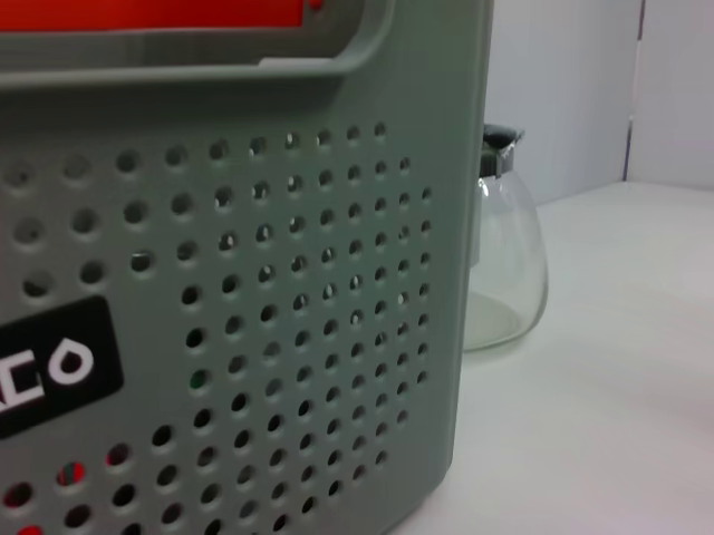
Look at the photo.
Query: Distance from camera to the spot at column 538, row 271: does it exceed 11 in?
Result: Yes.
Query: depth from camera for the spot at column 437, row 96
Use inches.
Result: 7.7 in.
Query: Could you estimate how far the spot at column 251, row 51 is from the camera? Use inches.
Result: 13.4 in.
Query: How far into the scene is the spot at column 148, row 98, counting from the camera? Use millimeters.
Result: 130 mm.
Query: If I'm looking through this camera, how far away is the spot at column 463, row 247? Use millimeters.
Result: 225 mm.
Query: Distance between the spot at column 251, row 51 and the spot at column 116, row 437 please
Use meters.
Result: 0.243 m.
